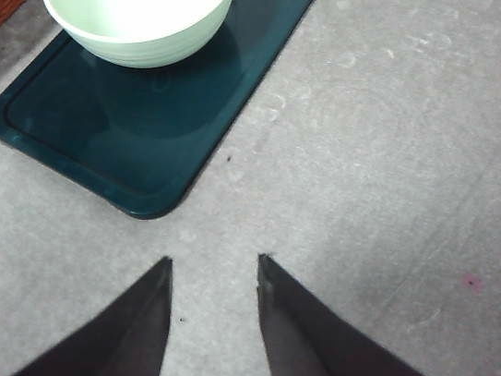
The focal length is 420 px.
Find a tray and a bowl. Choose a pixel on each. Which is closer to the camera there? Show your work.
Tray: pixel (130, 133), depth ≈ 29.3 cm
Bowl: pixel (143, 7), depth ≈ 33.2 cm
Comparison: 29.3 < 33.2
Closer: tray
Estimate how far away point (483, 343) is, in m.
0.221
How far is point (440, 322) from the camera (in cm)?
22.7
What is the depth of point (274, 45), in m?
0.313
